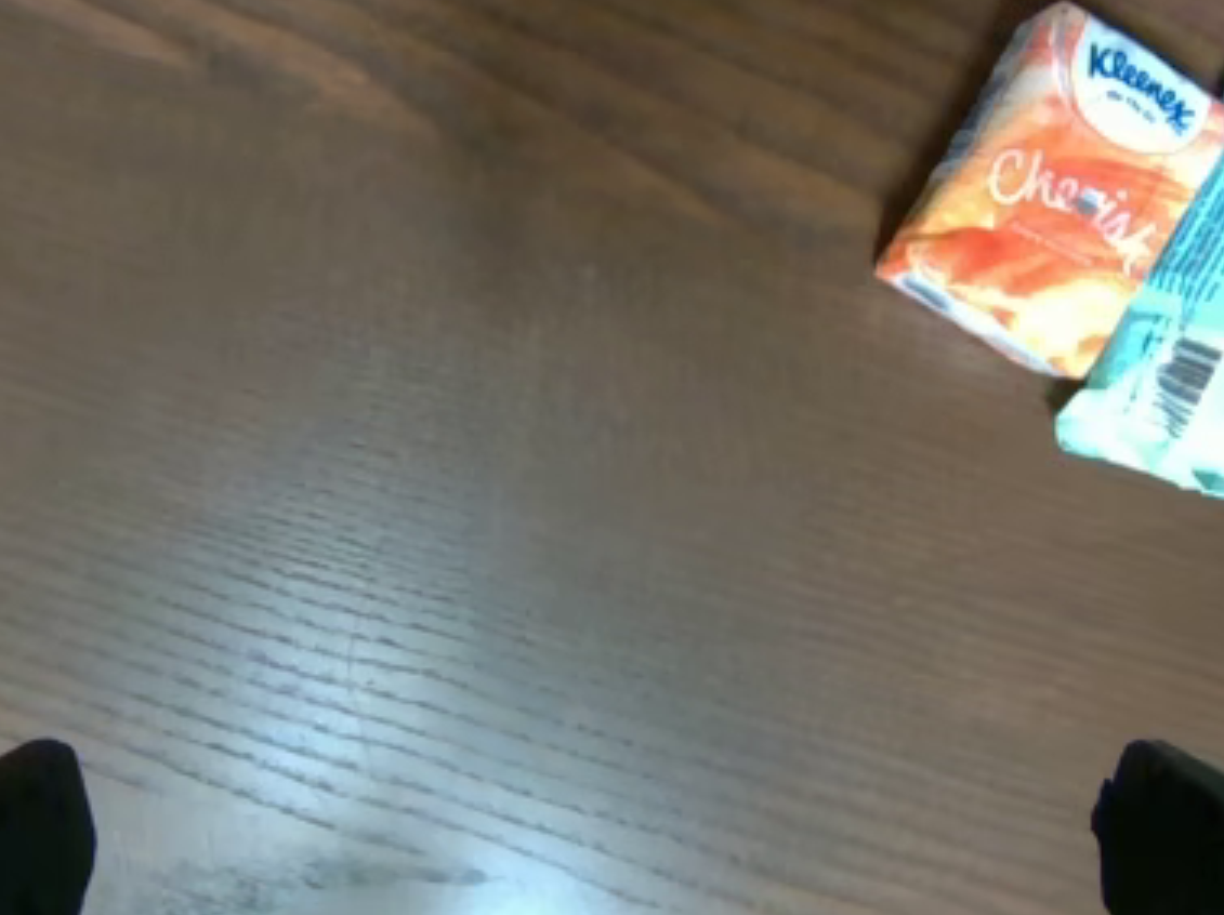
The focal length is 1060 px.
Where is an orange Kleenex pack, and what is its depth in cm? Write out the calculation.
Location: (1086, 150)
Edge pixels: (974, 330), (1145, 50)
Size in the image = √((1145 − 974)² + (330 − 50)²) = 328 px
True size ≈ 7.4 cm
Distance = focal length × true size / size in the image = 1060 × 7.4 / 328 = 23.9 cm
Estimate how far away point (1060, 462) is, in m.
0.281
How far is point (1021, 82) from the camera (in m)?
0.243
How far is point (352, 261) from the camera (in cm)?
26.1
